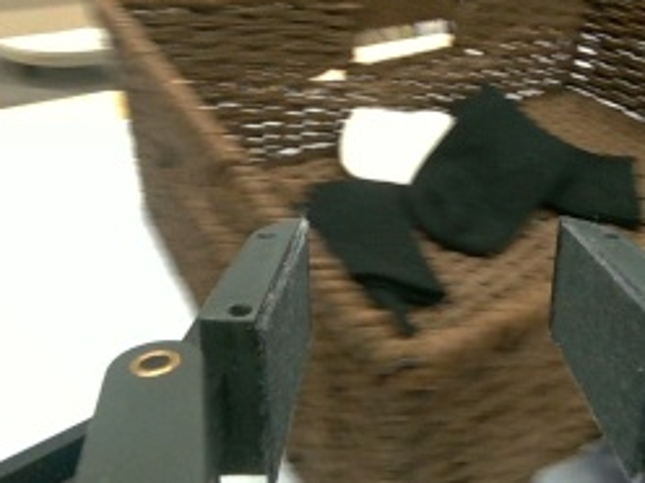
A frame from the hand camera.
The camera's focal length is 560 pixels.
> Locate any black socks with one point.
column 474, row 188
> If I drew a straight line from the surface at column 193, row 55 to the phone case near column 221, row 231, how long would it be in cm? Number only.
Not in the image
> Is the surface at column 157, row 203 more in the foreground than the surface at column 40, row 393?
Nope
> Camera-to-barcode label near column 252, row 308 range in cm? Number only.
No barcode label in this image
